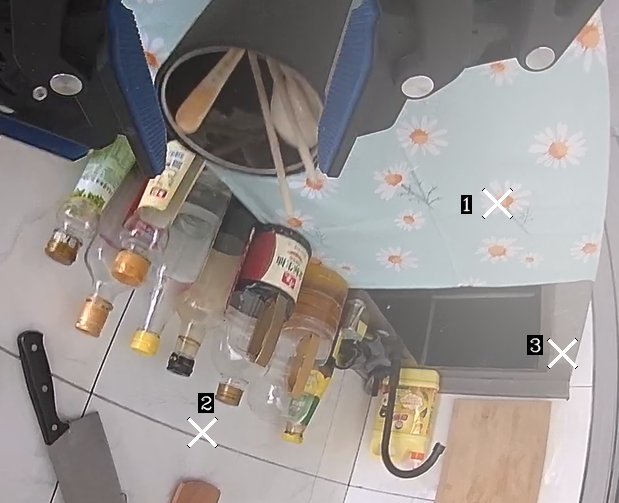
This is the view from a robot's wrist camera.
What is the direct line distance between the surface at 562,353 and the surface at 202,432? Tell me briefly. ~721 mm
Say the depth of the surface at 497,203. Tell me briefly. 470 mm.
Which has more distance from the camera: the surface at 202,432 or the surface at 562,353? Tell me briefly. The farther one is the surface at 562,353.
